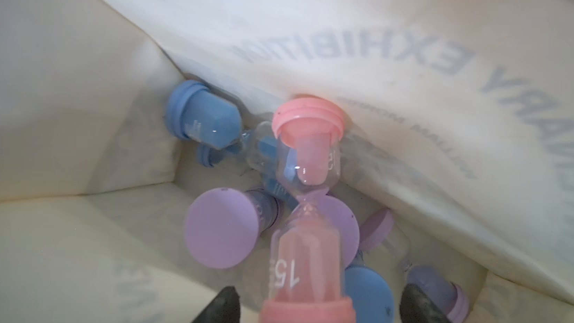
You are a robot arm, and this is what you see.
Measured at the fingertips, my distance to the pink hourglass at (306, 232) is 2.5 centimeters.
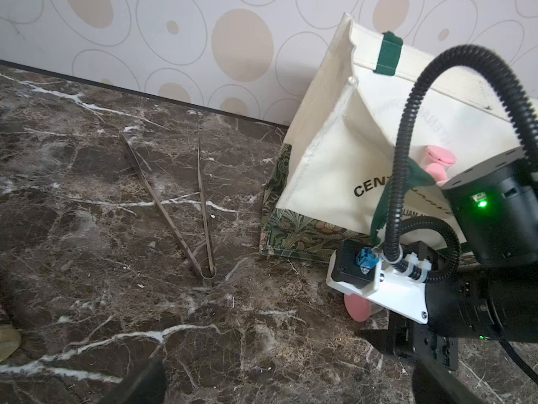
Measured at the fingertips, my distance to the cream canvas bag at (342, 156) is 18.9 centimeters.
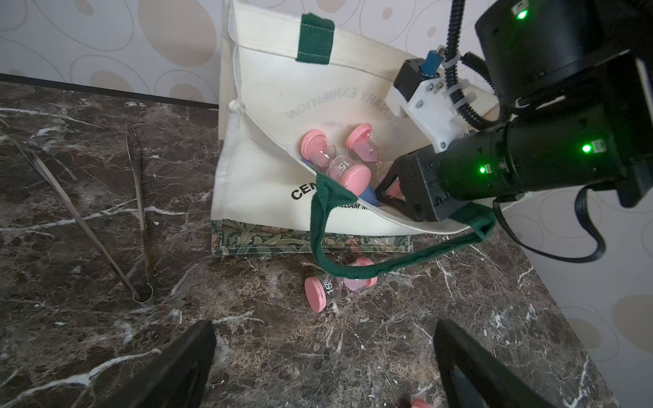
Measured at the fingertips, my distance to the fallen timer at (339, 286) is 22.6 centimeters.
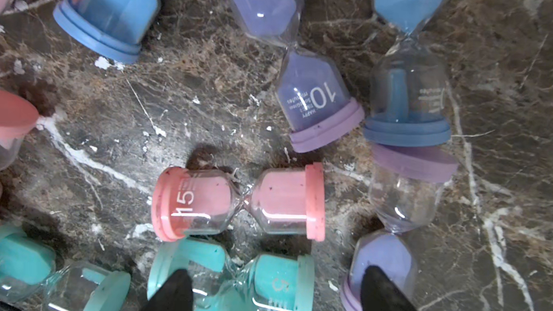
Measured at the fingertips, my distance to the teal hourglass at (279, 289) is 8.1 centimeters.
